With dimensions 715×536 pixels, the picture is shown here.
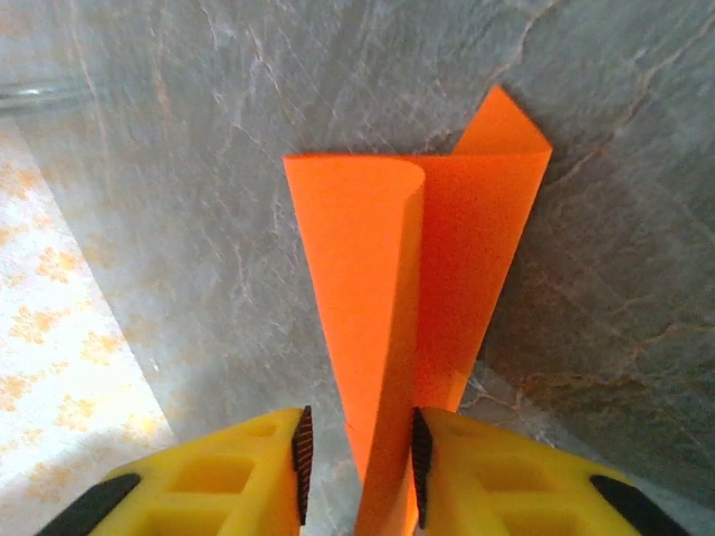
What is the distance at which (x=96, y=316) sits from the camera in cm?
66.9

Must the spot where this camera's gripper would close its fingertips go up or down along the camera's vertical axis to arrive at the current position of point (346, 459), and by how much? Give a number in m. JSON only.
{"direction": "down", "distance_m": 0.047}

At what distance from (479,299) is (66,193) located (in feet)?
1.849

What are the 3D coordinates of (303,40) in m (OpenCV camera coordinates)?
(-0.014, -0.054, 0.105)

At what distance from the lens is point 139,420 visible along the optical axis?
66.7 cm

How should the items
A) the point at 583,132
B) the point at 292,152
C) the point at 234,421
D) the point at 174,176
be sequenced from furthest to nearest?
the point at 234,421 > the point at 174,176 > the point at 292,152 > the point at 583,132

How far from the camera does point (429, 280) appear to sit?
0.094 m

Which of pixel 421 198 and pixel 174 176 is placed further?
pixel 174 176

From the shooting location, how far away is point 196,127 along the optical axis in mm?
169

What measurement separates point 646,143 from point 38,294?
777mm

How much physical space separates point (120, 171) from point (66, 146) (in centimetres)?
16.2

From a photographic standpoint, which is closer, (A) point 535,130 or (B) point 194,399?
(A) point 535,130

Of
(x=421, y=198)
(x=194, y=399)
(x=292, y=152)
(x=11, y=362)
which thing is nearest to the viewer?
(x=421, y=198)

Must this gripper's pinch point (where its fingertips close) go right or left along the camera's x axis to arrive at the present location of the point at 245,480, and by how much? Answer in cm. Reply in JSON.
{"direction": "left", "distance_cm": 2.0}

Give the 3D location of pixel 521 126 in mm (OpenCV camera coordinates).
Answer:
(26, -23, 72)

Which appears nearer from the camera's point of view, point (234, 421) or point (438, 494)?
point (438, 494)

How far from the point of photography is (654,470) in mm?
79

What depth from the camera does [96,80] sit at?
0.244m

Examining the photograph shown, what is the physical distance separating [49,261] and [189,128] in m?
0.628

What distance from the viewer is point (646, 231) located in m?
0.065

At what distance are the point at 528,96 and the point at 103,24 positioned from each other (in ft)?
0.707

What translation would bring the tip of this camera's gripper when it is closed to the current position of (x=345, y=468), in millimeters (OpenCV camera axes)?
(-7, 54, 96)

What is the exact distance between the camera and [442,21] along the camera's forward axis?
7.6 centimetres

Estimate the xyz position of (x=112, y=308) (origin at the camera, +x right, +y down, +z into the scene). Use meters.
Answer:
(-0.344, 0.061, 0.597)

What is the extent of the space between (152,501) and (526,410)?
75 mm

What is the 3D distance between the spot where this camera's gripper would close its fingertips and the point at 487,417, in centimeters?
3.4

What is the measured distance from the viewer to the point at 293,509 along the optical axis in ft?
0.246
